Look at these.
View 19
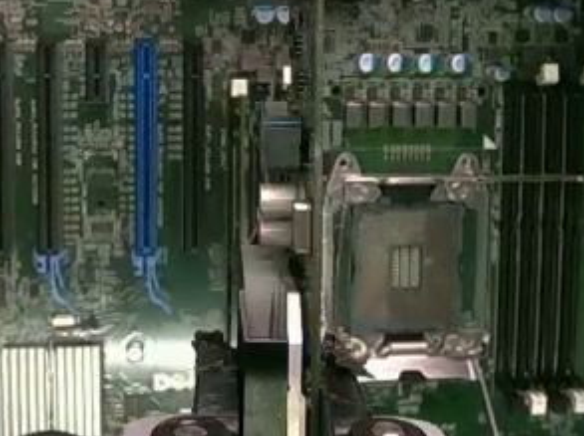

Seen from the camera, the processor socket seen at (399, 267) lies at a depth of 36.3 centimetres.
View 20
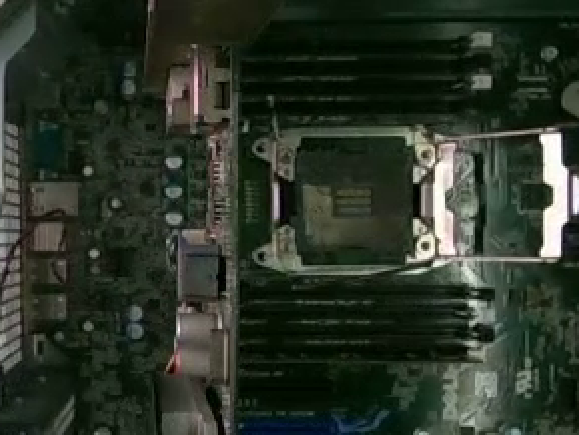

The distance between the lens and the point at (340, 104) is 41.4 centimetres.
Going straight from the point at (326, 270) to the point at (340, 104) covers 8.5 centimetres.
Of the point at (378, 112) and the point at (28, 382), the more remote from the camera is the point at (378, 112).
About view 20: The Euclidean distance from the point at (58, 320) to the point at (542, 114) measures 26.6 centimetres.
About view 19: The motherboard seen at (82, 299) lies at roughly 34.2 centimetres from the camera.
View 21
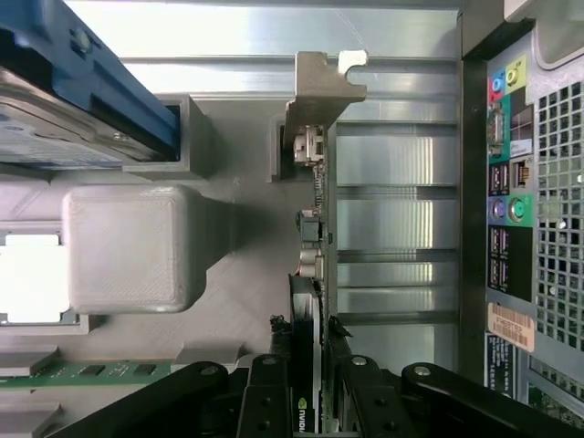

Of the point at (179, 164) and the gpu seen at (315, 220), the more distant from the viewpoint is the point at (179, 164).
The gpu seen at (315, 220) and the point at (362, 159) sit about 9.2 centimetres from each other.
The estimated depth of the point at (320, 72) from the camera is 11.3 centimetres.
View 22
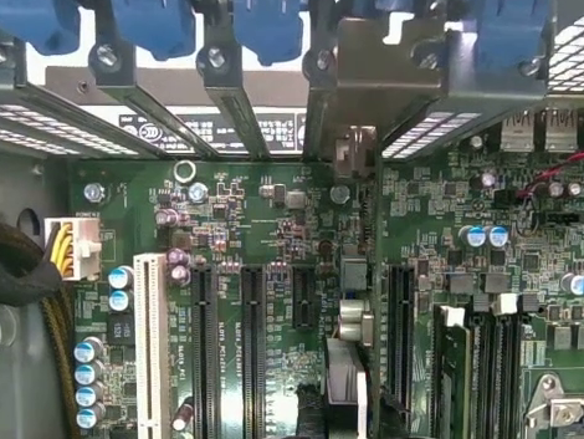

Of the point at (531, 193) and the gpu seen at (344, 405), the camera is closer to the gpu seen at (344, 405).
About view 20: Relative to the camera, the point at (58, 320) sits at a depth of 38.2 centimetres.
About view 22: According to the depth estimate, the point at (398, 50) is 9.5 centimetres from the camera.
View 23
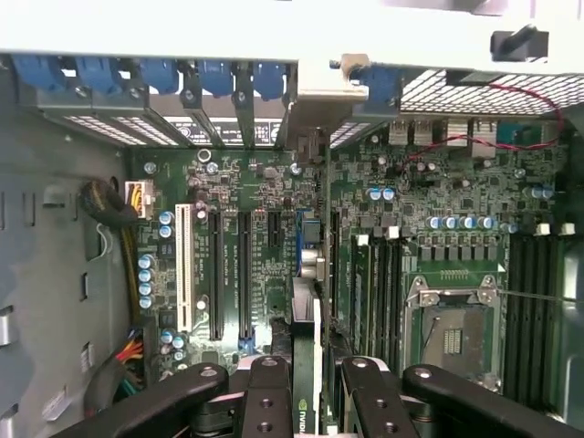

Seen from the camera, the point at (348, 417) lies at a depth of 9.0 centimetres.
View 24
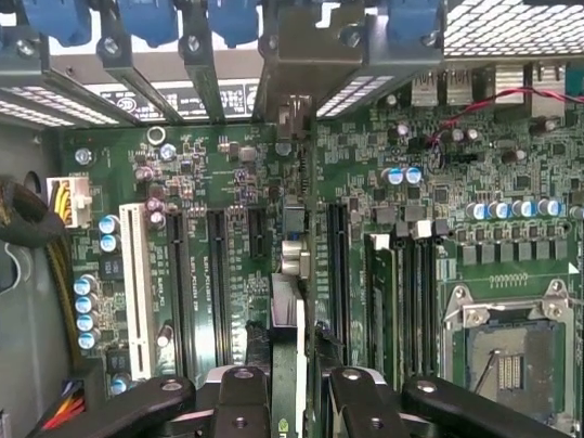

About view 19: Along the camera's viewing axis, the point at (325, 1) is 33.3 centimetres out.
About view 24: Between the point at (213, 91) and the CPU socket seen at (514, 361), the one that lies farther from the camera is the CPU socket seen at (514, 361).
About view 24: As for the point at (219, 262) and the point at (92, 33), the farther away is the point at (219, 262).
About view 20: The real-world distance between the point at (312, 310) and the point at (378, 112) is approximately 10.6 centimetres.
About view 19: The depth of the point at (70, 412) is 34.8 centimetres.
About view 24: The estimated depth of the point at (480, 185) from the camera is 23.3 centimetres.
